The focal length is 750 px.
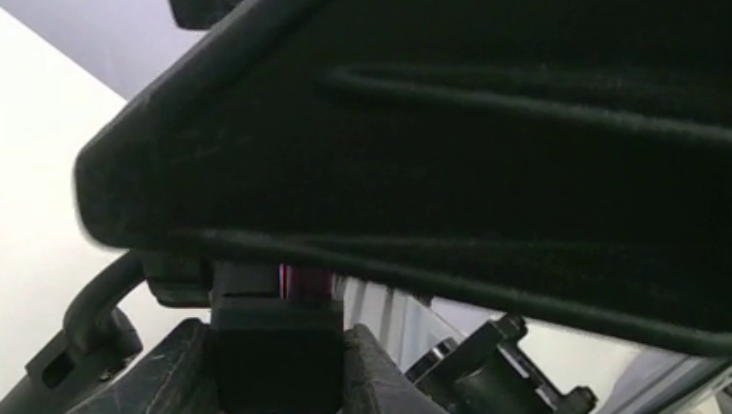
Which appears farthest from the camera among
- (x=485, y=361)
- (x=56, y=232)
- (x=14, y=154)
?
(x=14, y=154)

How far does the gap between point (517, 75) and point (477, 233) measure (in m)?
0.018

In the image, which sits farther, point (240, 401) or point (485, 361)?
point (485, 361)

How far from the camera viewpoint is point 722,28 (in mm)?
77

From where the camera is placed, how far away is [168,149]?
87 millimetres

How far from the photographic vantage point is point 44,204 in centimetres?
46.0

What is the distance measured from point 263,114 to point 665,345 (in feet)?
0.166

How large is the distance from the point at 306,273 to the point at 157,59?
1.892 feet

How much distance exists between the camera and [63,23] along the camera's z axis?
654 mm

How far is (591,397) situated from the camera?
1.151 ft

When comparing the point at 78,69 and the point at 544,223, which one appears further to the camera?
the point at 78,69

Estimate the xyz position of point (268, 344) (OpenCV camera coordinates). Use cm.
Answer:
(-1.7, 2.3, 12.5)

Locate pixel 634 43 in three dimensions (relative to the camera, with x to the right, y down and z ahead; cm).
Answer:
(2.7, -1.6, 7.9)

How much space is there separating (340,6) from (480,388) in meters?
0.292

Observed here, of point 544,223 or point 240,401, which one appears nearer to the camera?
point 544,223

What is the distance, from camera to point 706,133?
0.257 ft

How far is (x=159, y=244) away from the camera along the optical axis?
9.2 centimetres

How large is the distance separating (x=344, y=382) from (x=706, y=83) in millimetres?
68

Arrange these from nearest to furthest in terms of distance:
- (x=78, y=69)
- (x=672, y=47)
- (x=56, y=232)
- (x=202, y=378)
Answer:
(x=672, y=47) → (x=202, y=378) → (x=56, y=232) → (x=78, y=69)

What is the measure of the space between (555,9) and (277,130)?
0.105ft

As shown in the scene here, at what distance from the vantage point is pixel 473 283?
0.283ft

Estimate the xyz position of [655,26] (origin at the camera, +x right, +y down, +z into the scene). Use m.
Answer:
(0.029, -0.018, 0.078)

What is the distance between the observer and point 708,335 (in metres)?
0.081
